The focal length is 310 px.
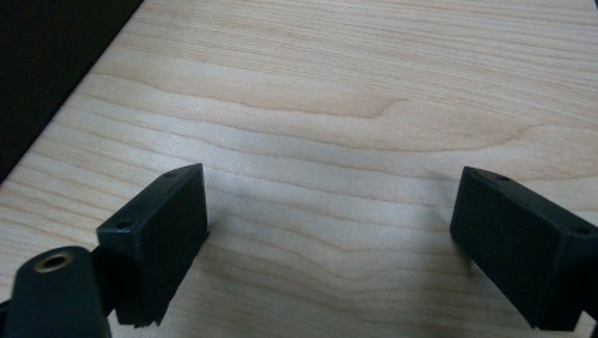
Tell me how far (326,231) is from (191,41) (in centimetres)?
10.8

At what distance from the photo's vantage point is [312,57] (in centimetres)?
13.7

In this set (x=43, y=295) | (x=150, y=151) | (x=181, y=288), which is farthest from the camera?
(x=150, y=151)

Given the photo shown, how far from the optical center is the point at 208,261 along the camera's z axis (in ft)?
0.316

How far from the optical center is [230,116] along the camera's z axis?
122mm

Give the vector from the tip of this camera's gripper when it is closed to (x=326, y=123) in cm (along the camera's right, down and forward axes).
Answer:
(0.2, -2.4, 0.8)

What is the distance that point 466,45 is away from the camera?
0.139 meters

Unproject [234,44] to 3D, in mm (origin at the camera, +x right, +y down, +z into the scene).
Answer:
(-29, -57, 141)

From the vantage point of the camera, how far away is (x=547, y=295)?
60mm

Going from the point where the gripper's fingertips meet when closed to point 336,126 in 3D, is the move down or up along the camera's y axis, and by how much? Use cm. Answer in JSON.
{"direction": "up", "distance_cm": 2.3}

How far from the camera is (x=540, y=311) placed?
0.062m

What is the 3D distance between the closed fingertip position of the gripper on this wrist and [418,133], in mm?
43

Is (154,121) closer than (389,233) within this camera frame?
No

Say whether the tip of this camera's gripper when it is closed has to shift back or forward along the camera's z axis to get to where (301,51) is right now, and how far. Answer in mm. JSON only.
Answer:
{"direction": "forward", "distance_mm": 26}

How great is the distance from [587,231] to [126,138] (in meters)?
0.137

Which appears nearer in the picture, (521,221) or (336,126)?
(521,221)

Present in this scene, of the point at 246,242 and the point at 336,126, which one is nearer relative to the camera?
the point at 246,242

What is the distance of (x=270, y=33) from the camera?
144 mm

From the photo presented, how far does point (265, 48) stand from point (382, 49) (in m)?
0.053

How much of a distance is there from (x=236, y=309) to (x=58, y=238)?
0.209 feet

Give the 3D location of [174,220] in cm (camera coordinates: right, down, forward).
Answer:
(-2.8, 1.2, 7.0)

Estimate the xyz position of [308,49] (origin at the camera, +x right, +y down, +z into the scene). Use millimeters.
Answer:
(4, -54, 139)

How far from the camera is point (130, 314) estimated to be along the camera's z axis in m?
0.061

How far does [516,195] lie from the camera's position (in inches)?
2.76

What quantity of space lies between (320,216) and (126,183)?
0.070 metres

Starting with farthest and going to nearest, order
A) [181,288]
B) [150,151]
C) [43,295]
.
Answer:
[150,151], [181,288], [43,295]

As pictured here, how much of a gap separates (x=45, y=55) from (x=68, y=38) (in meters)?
0.012
